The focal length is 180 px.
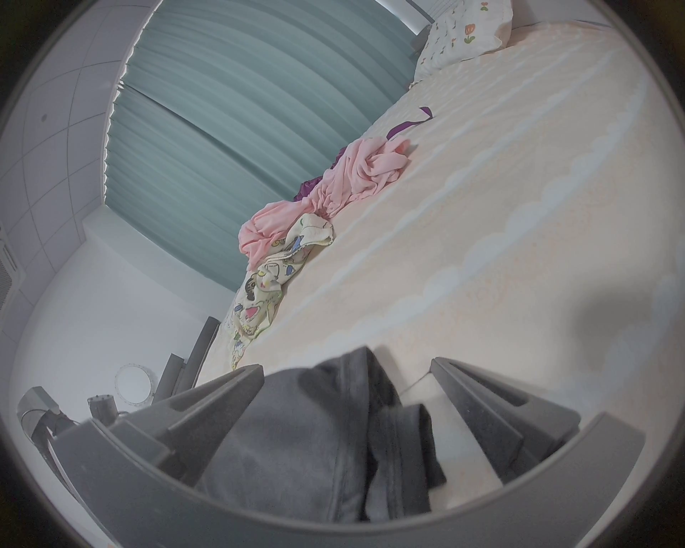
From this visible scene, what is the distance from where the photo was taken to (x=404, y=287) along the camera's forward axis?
0.117 meters

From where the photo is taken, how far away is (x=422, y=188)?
159 mm

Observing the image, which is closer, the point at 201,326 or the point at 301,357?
the point at 301,357

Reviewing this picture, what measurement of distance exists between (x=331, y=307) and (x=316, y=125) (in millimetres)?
1475

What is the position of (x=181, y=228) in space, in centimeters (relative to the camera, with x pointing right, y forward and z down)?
(-186.9, 168.6, -53.3)

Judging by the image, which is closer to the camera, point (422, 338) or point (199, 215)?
point (422, 338)

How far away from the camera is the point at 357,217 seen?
243mm

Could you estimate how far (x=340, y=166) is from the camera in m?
0.261

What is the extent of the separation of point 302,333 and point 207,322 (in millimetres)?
2533

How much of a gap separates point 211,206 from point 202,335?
1.526 meters

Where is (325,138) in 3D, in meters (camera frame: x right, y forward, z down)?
(-0.123, 1.190, -1.011)

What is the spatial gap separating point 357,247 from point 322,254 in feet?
0.275

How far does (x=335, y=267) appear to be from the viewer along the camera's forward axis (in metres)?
0.211

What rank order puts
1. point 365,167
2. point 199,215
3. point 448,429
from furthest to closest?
1. point 199,215
2. point 365,167
3. point 448,429

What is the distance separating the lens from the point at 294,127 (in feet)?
3.681

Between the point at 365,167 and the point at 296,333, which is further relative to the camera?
the point at 365,167

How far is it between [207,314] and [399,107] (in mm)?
2727

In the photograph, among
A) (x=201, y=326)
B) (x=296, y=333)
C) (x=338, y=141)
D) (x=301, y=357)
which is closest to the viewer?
(x=301, y=357)

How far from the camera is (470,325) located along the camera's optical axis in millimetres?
73

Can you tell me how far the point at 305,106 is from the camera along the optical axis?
40.16 inches

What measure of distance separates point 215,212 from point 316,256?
6.215 ft

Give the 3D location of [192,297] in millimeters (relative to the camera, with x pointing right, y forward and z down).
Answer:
(-1924, 1966, 297)

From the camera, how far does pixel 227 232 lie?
174.6 cm
